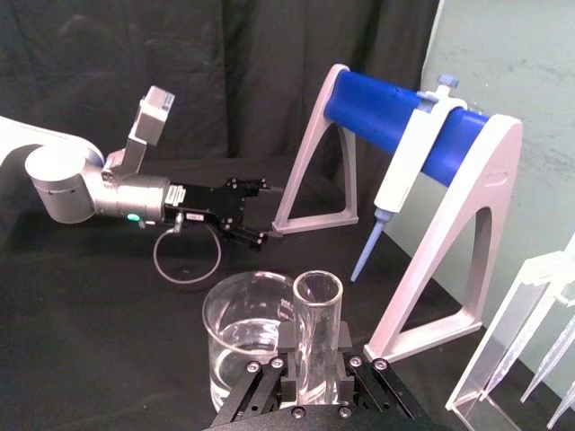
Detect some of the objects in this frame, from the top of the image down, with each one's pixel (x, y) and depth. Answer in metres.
clear plastic pipette tip: [542, 309], 0.278 m
clear glass beaker: [243, 312], 0.340 m
clear plastic pipette tip: [562, 342], 0.266 m

